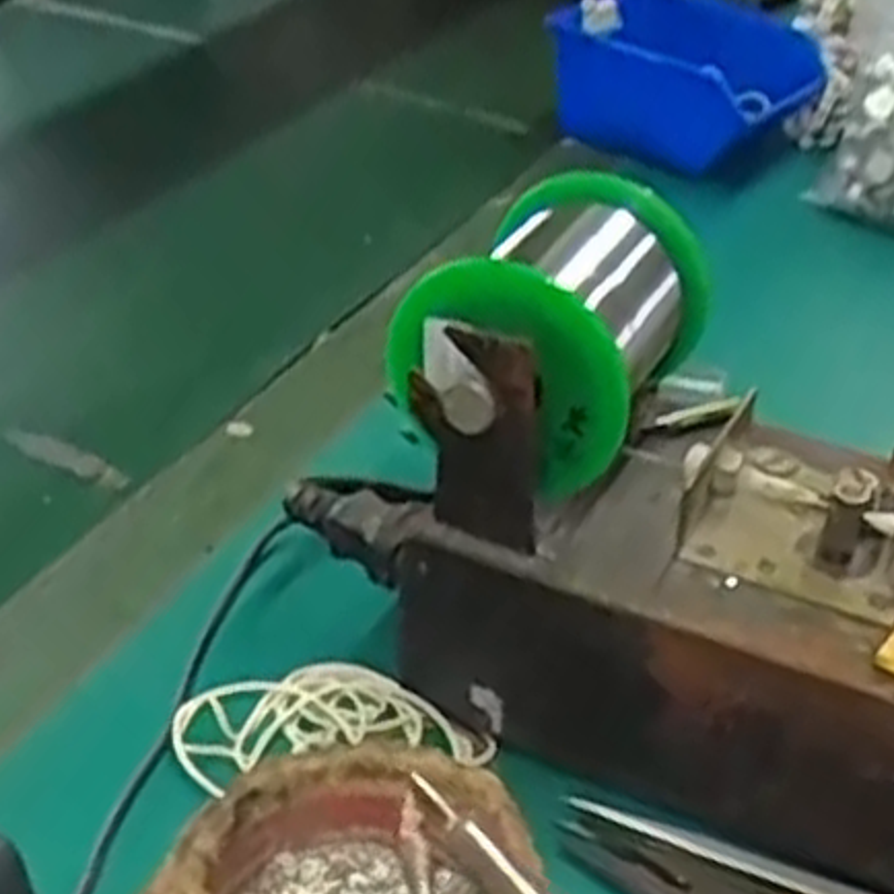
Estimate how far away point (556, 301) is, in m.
0.369
